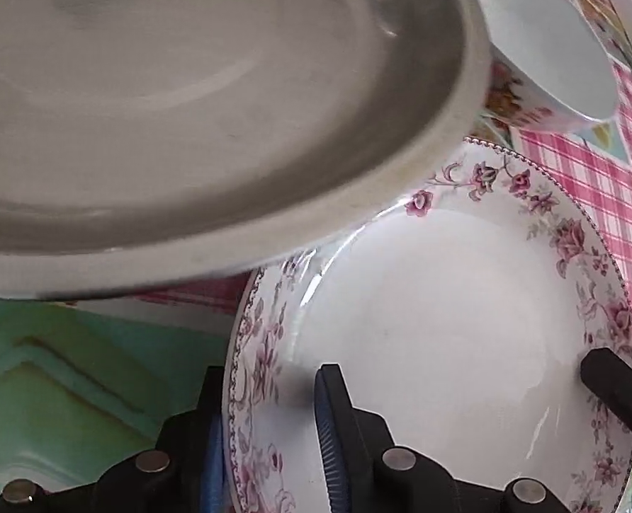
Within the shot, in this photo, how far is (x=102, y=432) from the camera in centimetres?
10.8

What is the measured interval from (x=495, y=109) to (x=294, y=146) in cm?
9.5

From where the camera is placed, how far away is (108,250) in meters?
0.061

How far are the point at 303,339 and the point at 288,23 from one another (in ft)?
0.357

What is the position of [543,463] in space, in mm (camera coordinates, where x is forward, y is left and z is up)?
(151, -99, -85)

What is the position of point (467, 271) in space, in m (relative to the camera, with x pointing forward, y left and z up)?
(0.160, -0.058, -0.005)

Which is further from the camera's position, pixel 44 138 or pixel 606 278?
pixel 606 278

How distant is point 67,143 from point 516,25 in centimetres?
21.8

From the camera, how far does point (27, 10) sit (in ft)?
0.365

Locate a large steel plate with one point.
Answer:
(129, 65)

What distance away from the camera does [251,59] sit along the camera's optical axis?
0.129 m

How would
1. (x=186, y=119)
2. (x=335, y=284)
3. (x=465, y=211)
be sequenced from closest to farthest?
(x=186, y=119), (x=335, y=284), (x=465, y=211)

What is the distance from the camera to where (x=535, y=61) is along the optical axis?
18.9 centimetres

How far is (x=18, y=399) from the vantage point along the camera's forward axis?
102 mm

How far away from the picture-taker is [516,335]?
0.531 ft

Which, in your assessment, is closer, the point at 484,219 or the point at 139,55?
the point at 139,55

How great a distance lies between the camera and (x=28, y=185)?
0.310ft

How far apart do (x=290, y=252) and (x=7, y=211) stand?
7.3 cm
